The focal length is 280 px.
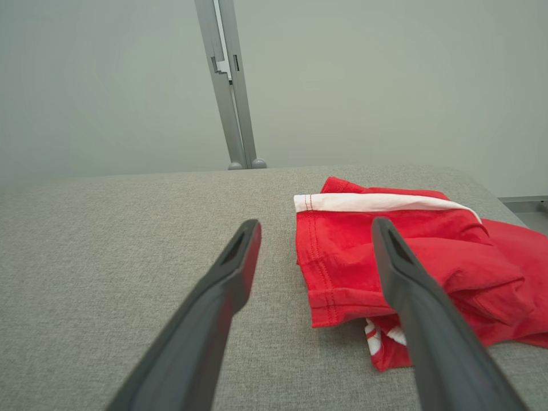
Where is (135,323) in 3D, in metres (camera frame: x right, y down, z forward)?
(-0.108, 0.092, 0.231)

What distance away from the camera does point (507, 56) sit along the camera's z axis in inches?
20.73

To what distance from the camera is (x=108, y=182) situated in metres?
0.433

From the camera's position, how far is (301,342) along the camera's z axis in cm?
20.8

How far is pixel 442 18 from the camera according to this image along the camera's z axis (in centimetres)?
51.2

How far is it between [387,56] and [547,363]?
588 mm

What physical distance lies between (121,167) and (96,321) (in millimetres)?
619

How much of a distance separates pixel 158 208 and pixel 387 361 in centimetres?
29.8

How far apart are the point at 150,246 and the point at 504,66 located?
74.6 centimetres

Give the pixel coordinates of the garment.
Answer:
(431, 268)

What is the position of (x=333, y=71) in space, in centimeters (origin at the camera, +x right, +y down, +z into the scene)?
(13.2, -29.7, 60.7)

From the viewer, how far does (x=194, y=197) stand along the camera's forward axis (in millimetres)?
374

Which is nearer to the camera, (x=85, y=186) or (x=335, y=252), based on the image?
(x=335, y=252)

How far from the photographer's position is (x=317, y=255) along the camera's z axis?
0.658 ft

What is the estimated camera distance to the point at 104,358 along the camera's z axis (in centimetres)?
21.2

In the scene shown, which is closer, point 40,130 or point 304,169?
point 304,169

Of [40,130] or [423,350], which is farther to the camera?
[40,130]

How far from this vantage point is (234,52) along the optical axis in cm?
61.1
